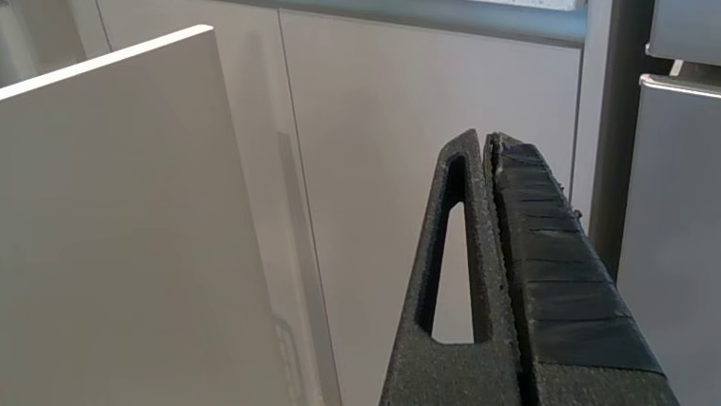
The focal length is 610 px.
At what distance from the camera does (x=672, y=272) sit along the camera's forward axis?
1.269ft

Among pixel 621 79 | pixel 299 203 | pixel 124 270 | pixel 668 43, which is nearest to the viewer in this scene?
pixel 668 43

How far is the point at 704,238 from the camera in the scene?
363 mm

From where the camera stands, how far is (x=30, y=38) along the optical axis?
80.7 centimetres

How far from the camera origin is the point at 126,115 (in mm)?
535

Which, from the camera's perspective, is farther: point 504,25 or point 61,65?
point 61,65

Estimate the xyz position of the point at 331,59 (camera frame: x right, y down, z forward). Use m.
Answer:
(-0.027, -0.138, 0.595)

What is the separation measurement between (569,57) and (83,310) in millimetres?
453

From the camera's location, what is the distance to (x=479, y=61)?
50.1cm

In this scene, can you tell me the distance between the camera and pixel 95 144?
521 millimetres

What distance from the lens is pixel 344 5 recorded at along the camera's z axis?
0.557 metres

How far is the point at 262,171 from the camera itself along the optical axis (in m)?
0.742

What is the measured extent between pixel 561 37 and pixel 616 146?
0.334 feet

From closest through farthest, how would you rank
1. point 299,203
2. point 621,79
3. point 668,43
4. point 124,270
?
point 668,43
point 621,79
point 124,270
point 299,203

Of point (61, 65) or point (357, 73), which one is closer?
point (357, 73)

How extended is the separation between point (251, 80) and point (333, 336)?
348 millimetres

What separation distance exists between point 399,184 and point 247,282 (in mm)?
220

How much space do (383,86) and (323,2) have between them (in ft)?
0.311

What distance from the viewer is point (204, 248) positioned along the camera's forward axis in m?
0.645

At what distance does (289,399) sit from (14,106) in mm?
527

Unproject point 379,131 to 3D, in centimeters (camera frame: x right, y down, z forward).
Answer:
(2.0, -6.9, 60.1)

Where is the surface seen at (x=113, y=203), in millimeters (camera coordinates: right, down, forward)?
(-206, 0, 547)

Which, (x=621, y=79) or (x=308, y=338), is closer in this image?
(x=621, y=79)
